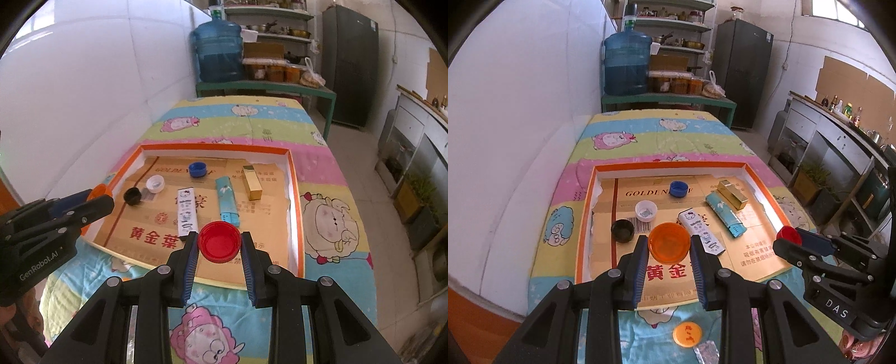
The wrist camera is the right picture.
The width of the black cap seen at 622,231 is 1.2 inches.
The distance of the bedspread seen at 650,131 from the black cap seen at 622,231 is about 13.6 inches.
Taking depth into account, the orange cap seen at 668,243 and the orange-rimmed tray seen at 672,167 are 8.2 inches apart.
